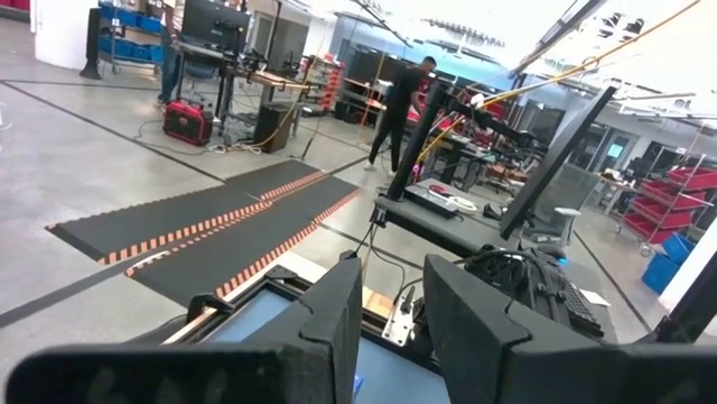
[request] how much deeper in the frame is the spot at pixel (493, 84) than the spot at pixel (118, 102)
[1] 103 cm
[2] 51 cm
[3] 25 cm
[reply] 1
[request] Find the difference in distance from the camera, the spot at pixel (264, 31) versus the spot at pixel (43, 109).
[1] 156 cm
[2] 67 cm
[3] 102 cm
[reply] 1
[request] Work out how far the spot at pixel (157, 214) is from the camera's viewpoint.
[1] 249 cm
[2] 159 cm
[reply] 1
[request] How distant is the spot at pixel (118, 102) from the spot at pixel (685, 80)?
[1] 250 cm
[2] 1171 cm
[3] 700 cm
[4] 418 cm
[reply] 3
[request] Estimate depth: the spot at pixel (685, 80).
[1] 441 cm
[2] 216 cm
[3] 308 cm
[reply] 1
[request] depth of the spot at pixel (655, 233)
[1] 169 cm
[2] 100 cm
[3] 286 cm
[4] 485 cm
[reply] 4
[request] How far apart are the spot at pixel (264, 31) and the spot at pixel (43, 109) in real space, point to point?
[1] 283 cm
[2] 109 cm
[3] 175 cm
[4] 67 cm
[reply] 1
